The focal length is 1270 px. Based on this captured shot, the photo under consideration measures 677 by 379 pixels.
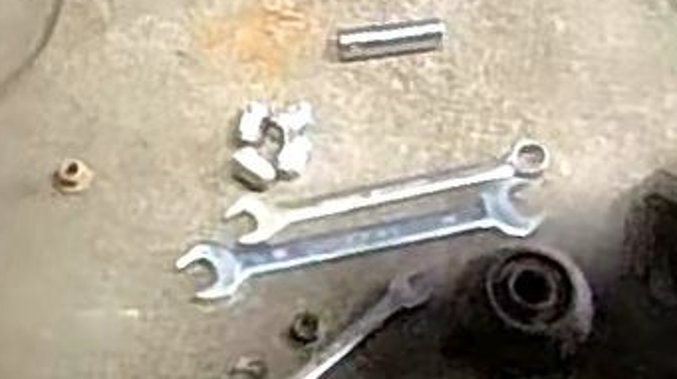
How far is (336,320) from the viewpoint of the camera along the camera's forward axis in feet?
2.681

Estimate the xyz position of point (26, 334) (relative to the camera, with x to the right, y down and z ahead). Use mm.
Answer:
(-196, 91, 805)

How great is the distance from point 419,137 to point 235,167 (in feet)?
0.437

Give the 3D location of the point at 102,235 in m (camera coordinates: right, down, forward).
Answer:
(-0.156, 0.030, 0.842)

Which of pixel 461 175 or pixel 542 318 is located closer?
pixel 542 318

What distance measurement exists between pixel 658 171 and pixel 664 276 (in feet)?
0.274

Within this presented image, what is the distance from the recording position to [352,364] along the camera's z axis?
80.2cm

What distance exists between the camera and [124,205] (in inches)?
33.70

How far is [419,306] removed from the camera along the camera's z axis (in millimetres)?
816

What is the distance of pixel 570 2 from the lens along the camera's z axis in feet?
3.187

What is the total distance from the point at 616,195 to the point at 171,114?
0.317m

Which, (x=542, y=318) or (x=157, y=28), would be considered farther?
(x=157, y=28)

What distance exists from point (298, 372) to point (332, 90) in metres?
0.220

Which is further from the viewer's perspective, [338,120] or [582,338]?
[338,120]

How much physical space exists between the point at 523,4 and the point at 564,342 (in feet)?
0.953

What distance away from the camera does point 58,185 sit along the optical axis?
856 millimetres

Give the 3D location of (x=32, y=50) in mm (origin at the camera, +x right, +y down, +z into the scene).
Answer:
(-221, -101, 919)

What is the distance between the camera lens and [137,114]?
895mm

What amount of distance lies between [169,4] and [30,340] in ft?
0.927

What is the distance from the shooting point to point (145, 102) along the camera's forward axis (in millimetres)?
901

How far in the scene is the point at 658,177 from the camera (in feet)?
2.814
